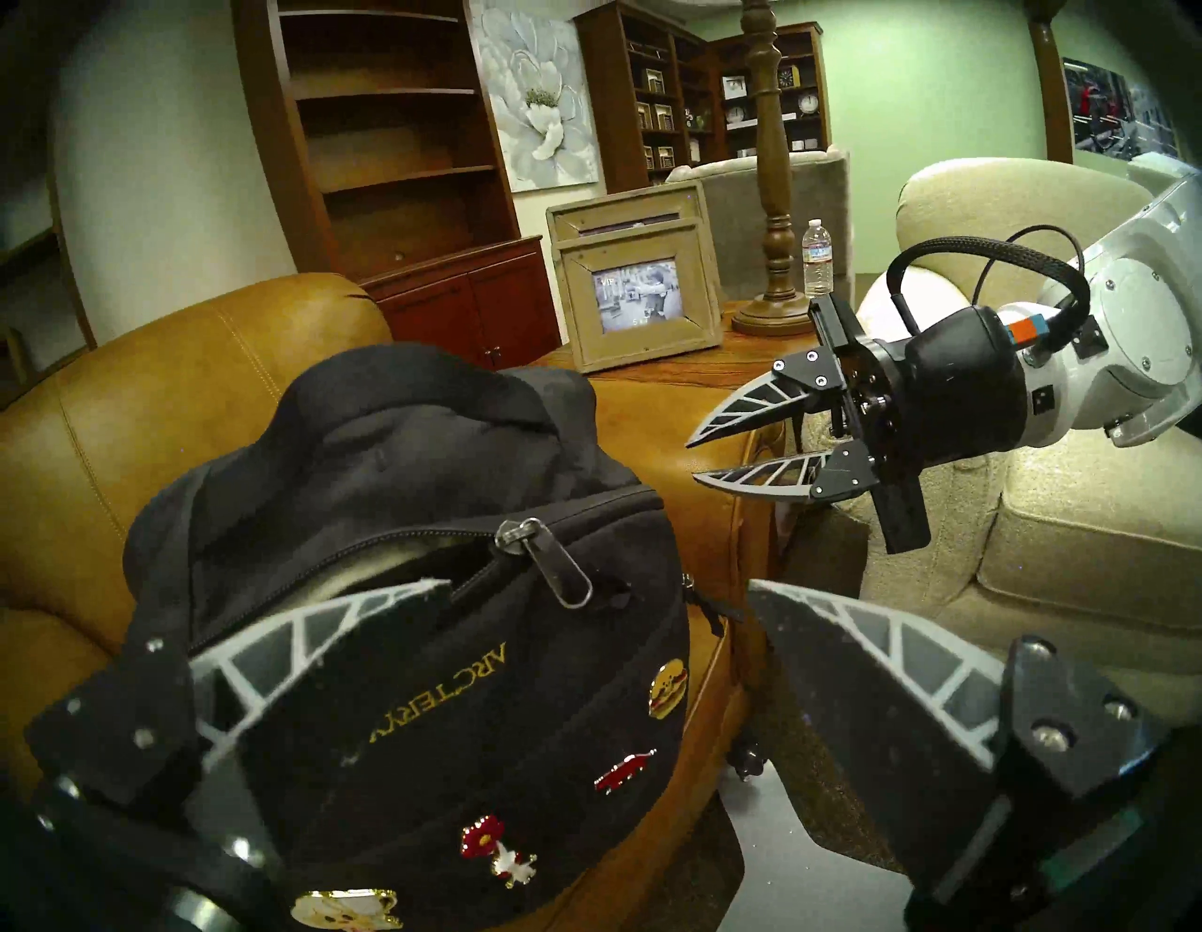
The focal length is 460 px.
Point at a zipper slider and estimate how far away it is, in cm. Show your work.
Position in the image: (561, 570)
Edges: (505, 521), (590, 597)
Apparent size = √((590 - 505)² + (597 - 521)²) = 114 px
True size ≈ 4.0 cm
Depth = focal length × true size / apparent size = 460 × 4.0 / 114 = 16.1 cm
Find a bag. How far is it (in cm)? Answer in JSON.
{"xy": [448, 768], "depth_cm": 13.5}
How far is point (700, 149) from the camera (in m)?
3.516
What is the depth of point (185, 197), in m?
1.173
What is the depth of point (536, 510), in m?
0.167
